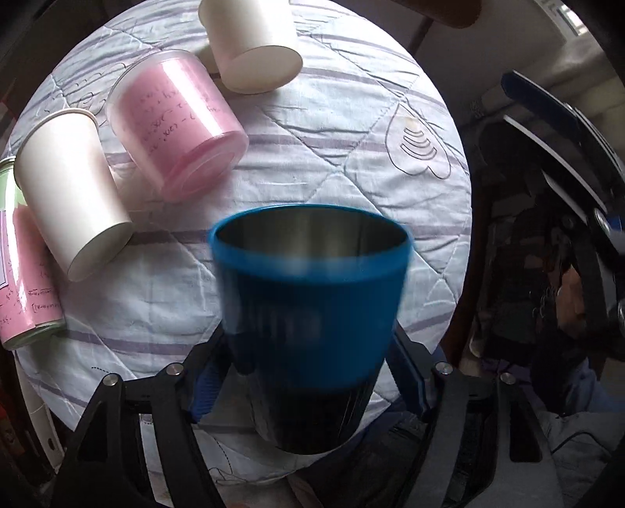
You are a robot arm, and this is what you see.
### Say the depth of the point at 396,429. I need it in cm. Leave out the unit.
30.6

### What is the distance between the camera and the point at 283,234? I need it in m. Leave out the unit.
0.116

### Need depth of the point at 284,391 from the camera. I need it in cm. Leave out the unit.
7.6

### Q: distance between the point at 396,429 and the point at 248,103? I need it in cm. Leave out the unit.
46.6

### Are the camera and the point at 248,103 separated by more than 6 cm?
Yes.

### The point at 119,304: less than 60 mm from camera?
No.

